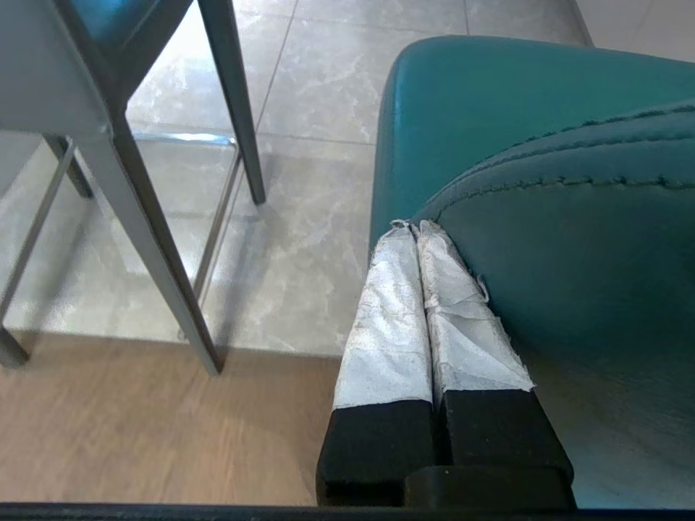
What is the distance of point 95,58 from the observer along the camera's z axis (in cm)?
42.1

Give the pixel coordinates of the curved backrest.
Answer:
(635, 289)

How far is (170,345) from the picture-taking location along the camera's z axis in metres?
0.92

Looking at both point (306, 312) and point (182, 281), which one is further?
point (306, 312)

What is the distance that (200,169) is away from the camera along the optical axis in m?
1.19

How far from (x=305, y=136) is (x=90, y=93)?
882mm

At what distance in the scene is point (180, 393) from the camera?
0.86 m

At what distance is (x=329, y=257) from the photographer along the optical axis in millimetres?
1046

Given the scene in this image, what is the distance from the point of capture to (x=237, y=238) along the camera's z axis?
1.07 m

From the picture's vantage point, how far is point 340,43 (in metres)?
1.55

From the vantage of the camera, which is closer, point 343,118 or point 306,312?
point 306,312

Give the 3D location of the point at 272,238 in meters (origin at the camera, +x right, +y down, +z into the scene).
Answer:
(-0.167, -0.050, 1.072)

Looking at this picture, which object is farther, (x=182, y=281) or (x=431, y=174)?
(x=182, y=281)

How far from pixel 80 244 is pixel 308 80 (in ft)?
2.55

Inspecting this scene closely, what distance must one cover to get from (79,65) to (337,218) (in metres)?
0.74

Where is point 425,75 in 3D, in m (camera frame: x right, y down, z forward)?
(0.066, -0.156, 0.395)

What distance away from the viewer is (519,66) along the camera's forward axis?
0.39m

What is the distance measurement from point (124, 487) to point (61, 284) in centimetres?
44.0
